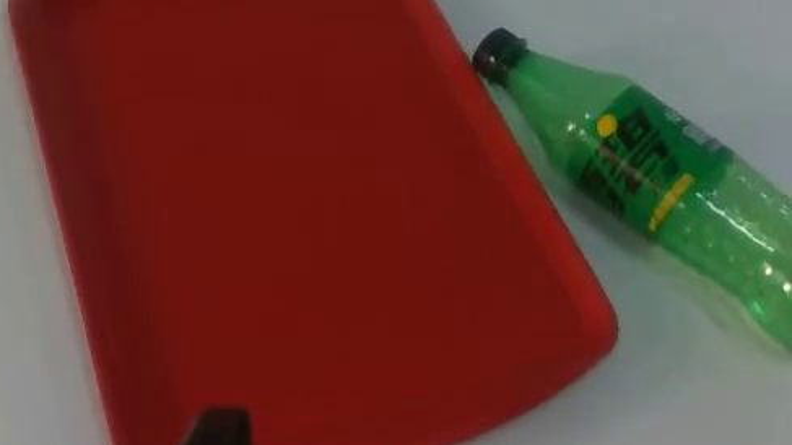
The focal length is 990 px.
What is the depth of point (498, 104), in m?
0.596
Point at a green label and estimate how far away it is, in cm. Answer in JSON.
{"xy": [646, 156], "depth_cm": 50.8}
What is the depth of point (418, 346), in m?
0.501
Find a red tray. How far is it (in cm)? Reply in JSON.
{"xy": [316, 239], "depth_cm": 53.5}
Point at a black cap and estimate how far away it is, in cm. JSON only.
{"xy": [501, 51], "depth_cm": 56.8}
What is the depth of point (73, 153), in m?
0.562
